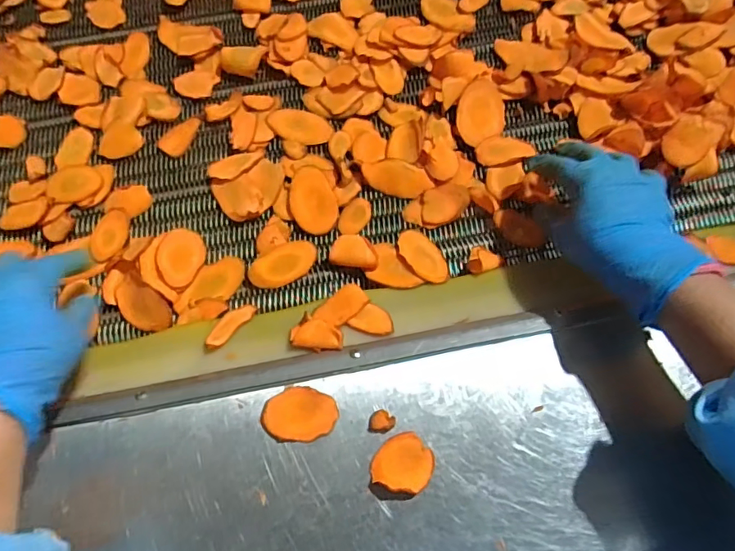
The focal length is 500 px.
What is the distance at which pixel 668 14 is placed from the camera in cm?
56.3

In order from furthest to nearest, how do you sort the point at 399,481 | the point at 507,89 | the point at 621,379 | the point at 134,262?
the point at 507,89, the point at 134,262, the point at 621,379, the point at 399,481

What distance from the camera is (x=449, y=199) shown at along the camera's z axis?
0.480m

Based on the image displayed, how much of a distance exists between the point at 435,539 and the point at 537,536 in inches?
2.65

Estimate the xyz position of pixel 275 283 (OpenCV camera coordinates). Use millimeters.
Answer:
(-83, 7, 451)

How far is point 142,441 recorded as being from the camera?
0.361 meters

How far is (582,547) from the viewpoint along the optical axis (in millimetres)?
329

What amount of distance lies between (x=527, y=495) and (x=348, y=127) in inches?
14.68

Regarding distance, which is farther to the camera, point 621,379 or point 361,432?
point 621,379

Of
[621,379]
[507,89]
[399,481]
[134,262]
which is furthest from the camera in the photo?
[507,89]

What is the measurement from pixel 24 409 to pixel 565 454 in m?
0.346

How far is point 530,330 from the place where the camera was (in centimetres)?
38.2

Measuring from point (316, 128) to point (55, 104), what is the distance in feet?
0.932

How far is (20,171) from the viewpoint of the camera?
0.506m

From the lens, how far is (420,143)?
1.627 ft

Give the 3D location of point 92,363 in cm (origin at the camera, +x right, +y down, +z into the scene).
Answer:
(-22.4, 7.2, 40.9)

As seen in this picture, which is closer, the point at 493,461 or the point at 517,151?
the point at 493,461

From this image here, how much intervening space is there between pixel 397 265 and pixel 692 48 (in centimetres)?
40.5

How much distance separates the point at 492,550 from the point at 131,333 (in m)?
0.340

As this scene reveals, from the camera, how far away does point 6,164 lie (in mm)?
509

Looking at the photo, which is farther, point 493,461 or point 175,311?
point 175,311

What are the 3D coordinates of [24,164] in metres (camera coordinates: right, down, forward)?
(-0.347, -0.112, 0.509)

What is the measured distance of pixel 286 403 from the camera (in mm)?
364
